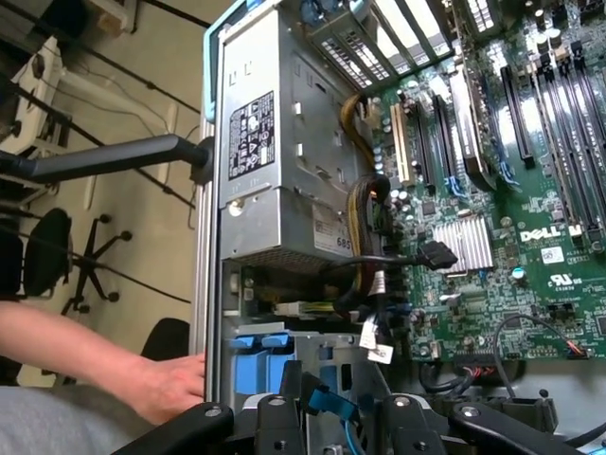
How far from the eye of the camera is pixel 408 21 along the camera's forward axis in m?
0.33

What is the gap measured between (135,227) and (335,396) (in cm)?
266.9

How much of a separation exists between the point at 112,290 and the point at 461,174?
106.90 inches

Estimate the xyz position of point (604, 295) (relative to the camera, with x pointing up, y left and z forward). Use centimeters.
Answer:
(-4.5, -21.3, 26.0)

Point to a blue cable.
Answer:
[327, 397]

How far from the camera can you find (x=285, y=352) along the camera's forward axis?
0.25 meters

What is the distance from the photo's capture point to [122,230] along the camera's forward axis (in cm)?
267.5

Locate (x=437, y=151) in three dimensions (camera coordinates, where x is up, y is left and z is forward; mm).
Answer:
(77, -130, 356)

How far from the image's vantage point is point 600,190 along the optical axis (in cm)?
26.9

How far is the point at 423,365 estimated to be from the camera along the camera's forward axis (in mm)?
322

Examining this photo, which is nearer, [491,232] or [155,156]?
[491,232]

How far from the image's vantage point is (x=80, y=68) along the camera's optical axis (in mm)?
3351

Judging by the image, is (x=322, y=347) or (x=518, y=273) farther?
(x=518, y=273)

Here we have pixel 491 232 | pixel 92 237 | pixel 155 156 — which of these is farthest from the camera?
pixel 92 237

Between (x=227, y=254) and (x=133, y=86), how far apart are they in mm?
3204

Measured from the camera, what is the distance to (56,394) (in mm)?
562

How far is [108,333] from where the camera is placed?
97.17 inches

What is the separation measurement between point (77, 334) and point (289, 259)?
0.41 m
